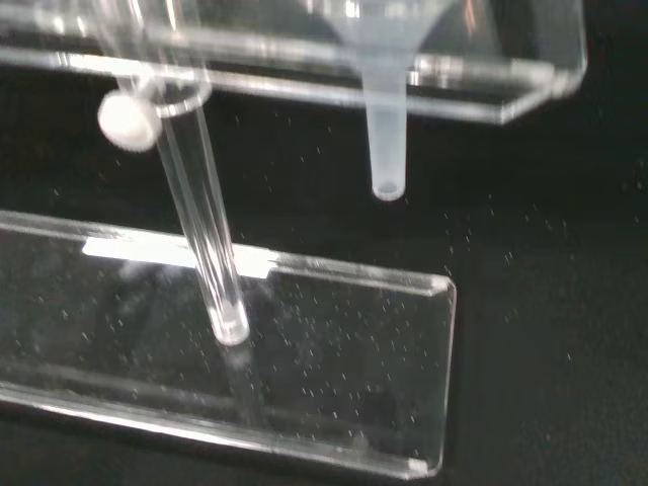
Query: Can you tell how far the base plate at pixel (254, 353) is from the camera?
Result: Around 28.1 cm
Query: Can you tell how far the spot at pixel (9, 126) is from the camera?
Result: Around 38.3 cm
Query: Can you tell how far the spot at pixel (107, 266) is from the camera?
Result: Around 31.3 cm
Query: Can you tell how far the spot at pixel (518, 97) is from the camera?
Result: Around 11.4 cm
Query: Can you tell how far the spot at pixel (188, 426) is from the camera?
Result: Around 26.0 cm
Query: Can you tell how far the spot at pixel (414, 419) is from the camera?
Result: Around 26.1 cm
